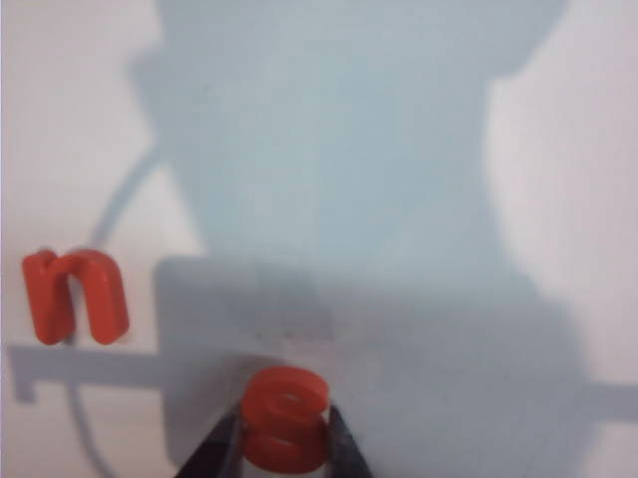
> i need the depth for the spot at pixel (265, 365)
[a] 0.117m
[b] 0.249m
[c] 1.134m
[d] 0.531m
a
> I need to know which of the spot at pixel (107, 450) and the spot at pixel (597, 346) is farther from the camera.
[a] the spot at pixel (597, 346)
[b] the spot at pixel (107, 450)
b
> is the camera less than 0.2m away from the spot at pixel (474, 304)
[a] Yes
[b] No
a
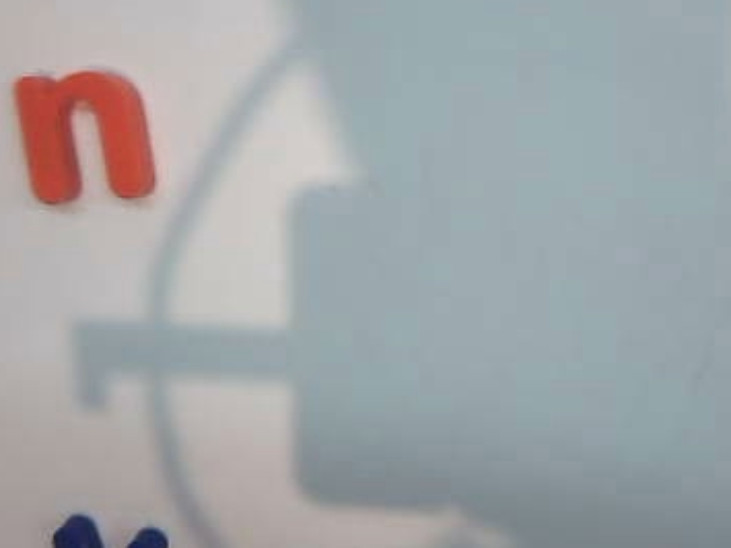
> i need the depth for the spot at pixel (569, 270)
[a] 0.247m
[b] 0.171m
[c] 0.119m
b
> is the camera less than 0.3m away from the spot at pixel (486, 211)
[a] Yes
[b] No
a
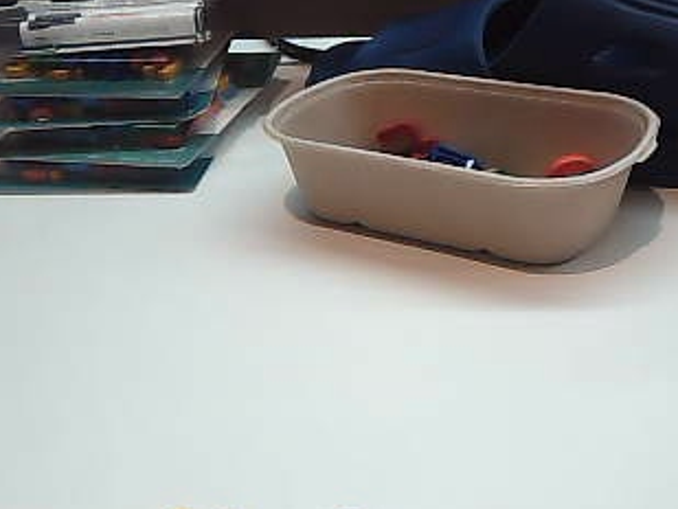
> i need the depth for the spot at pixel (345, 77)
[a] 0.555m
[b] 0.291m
a
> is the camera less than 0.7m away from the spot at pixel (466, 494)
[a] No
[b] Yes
b
